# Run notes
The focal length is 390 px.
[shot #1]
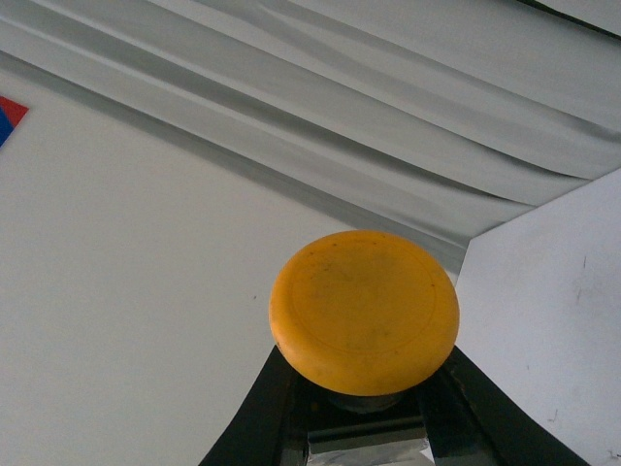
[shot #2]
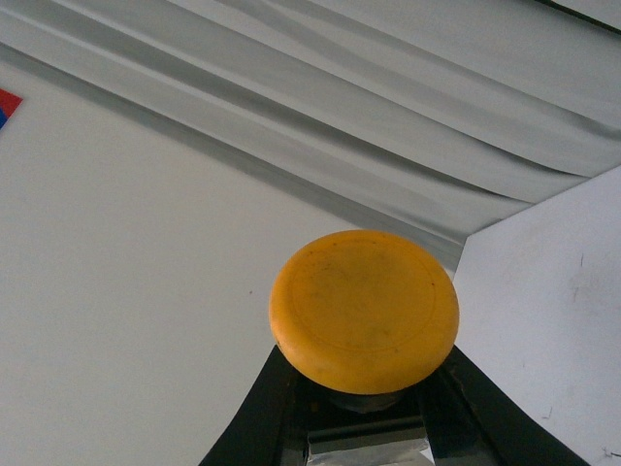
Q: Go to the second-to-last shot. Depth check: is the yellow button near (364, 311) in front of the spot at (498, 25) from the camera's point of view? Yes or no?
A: Yes
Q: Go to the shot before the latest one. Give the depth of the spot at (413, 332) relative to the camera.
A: Around 68 mm
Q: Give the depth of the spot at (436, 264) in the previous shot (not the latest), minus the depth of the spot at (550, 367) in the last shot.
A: -415 mm
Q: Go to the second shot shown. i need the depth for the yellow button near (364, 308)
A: Around 70 mm
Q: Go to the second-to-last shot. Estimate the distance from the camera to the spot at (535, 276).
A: Around 609 mm
